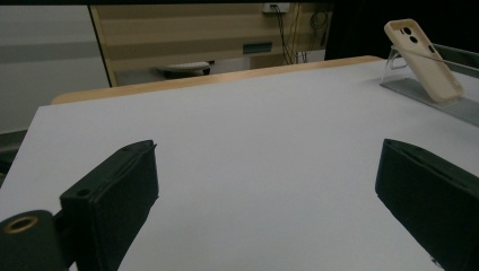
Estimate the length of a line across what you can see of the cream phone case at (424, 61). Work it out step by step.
Physical span ≈ 17.0 cm
Opposite edges: (396, 20), (451, 99)
Span in the image = sqrt((451 - 396)^2 + (99 - 20)^2) = 96 px
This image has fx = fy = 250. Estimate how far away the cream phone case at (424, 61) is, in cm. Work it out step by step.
Depth = focal length * physical span / span in the image = 250 * 17.0 / 96 = 44.3 cm
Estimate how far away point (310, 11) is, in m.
1.620
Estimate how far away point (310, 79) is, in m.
0.482
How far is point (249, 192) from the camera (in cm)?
23.0
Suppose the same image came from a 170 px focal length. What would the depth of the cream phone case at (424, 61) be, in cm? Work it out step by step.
Depth = focal length * physical span / span in the image = 170 * 17.0 / 96 = 30.1 cm
